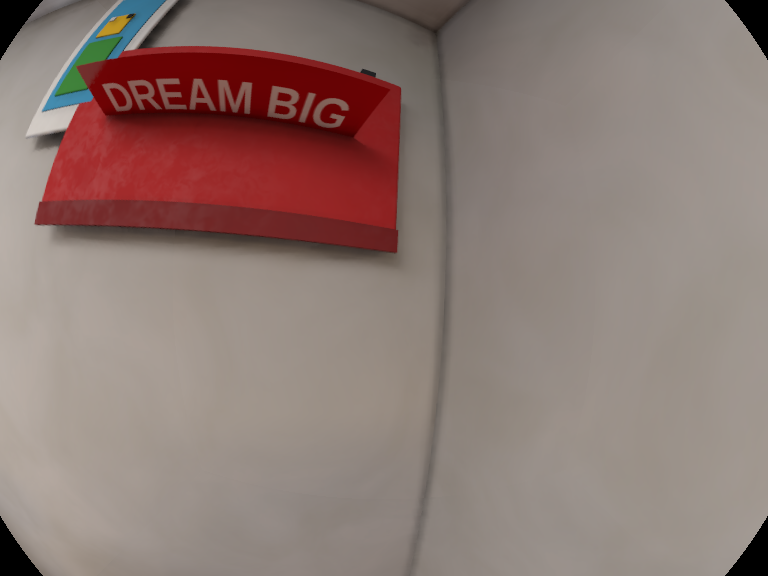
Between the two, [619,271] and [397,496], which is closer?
[619,271]

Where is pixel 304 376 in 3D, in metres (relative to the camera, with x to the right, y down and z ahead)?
(-0.167, 0.186, 0.528)

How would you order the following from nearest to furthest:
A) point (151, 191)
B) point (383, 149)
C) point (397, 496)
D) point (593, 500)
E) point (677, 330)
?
point (677, 330) < point (593, 500) < point (151, 191) < point (383, 149) < point (397, 496)

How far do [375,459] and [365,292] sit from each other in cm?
43.0

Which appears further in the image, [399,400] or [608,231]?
[399,400]

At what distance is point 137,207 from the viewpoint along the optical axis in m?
0.33

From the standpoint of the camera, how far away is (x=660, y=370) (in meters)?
0.22

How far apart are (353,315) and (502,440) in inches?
16.76

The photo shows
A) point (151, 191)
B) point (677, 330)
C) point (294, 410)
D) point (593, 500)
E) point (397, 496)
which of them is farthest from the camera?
point (397, 496)

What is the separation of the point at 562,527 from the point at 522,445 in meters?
0.21

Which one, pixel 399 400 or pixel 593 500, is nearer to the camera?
pixel 593 500

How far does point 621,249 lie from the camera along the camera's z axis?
0.969ft

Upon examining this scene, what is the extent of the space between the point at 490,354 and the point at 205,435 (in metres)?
0.64

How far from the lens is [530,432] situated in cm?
41.0

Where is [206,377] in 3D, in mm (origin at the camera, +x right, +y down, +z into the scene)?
(-353, 178, 435)

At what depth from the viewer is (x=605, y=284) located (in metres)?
0.32

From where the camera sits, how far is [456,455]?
0.58 metres

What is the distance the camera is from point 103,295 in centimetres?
33.2

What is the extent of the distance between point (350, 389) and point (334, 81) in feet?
2.01

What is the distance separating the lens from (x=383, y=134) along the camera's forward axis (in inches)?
22.14

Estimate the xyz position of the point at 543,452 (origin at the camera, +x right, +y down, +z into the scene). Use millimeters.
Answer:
(297, 306, 373)

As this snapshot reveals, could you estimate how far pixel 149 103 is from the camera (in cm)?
29.4

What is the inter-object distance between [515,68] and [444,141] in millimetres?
318
